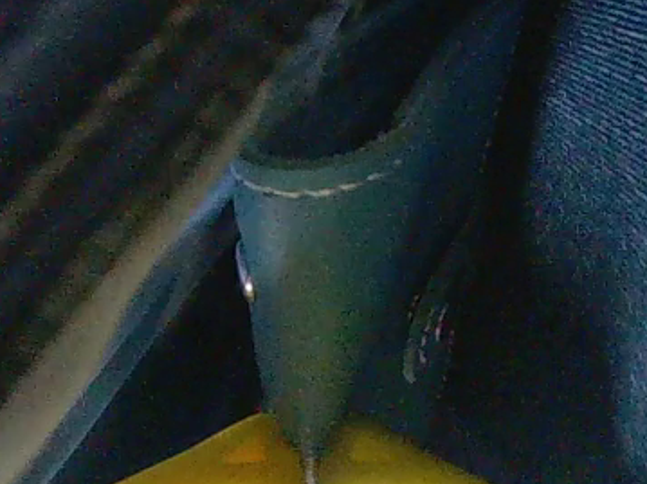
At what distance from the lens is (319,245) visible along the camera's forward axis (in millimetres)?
70

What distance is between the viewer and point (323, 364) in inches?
3.07

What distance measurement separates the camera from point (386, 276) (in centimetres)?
8.0

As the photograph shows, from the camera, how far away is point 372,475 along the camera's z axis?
0.08 metres

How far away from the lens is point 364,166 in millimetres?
66

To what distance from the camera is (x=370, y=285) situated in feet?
0.25

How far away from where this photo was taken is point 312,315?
0.07 metres

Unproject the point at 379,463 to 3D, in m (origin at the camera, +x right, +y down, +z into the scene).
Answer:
(0.006, 0.025, 0.080)

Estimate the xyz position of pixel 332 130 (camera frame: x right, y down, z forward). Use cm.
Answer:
(0.1, -1.3, 8.0)

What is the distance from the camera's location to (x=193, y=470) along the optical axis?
0.08 metres

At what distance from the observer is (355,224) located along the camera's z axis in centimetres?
7.0

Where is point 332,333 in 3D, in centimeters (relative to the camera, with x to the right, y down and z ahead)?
(0.1, 1.0, 7.6)
